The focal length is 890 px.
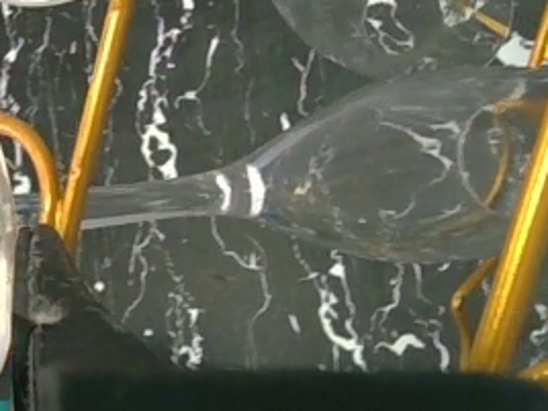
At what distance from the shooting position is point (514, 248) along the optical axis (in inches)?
4.53

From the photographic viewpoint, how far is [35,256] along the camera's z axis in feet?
0.398

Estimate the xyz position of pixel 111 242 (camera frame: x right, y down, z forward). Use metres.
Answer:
(-0.106, 0.025, 0.578)

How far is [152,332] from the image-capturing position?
0.561 metres

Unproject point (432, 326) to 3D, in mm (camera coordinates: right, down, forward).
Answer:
(73, 58, 473)

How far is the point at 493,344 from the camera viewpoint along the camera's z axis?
11.5 centimetres

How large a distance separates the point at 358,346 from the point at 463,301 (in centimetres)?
8.7

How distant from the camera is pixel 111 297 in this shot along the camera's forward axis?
579 mm

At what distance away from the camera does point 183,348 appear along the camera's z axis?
549 mm

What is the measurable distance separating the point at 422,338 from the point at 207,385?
1.475ft

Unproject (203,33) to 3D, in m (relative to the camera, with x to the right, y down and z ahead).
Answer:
(-0.044, -0.105, 0.547)

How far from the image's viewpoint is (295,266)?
512mm

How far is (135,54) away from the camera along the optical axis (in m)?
0.574

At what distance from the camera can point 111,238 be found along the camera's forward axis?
57.8 cm
